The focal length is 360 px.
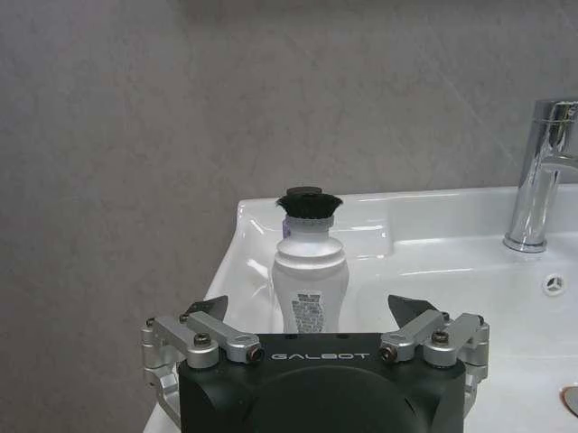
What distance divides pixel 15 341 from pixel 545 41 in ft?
3.127

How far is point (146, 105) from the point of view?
1.626 feet

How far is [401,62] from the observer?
0.480 meters

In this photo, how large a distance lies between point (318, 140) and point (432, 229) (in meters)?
0.211

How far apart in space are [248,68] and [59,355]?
59.2cm

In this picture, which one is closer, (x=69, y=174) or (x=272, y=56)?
(x=272, y=56)

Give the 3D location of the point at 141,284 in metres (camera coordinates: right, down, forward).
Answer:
(-0.247, 0.105, 0.582)

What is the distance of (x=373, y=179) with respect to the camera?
528 mm

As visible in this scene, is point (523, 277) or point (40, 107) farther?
point (40, 107)

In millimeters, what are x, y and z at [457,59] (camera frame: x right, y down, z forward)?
(226, -220, 479)

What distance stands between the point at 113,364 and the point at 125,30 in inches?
21.59

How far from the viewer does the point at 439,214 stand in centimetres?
51.7

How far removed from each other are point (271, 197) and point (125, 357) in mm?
398

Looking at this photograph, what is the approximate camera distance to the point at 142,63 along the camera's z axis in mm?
479

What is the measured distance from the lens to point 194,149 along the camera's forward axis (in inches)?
20.24

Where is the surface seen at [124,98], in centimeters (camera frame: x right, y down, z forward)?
(-23.4, -17.1, 49.3)

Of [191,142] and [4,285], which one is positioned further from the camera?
[4,285]

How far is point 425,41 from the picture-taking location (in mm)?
472

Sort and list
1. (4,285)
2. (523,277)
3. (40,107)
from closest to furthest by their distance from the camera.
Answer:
(523,277) < (40,107) < (4,285)

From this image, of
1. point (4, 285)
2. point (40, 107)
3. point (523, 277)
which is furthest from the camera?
point (4, 285)

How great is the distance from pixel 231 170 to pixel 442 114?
0.313 metres

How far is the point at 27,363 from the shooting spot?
0.631m

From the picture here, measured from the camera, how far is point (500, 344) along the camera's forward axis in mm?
441
